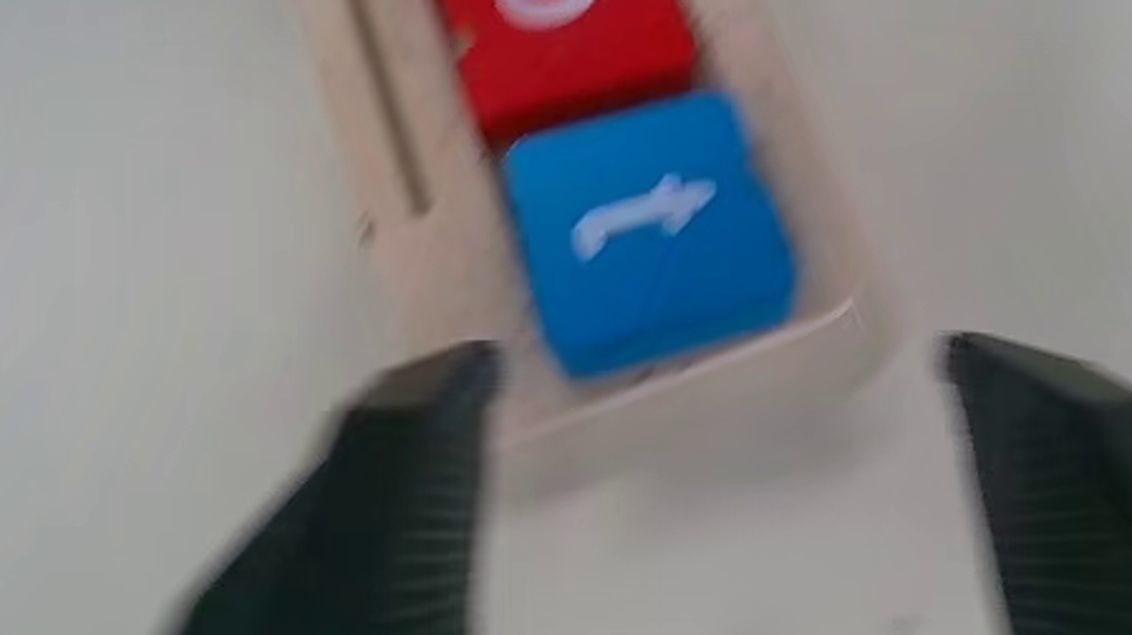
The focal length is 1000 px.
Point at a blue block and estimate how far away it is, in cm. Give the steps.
Location: (649, 225)
Edges: (528, 265), (770, 201)
Size in pixels = √((770 − 528)² + (265 − 201)²) = 250 px
Physical size ≈ 2.9 cm
Distance from the camera = focal length × physical size ÷ size in pixels = 1000 × 2.9 ÷ 250 = 11.6 cm
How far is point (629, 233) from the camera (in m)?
0.116
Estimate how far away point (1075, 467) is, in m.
0.076
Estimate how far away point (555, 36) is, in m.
0.128
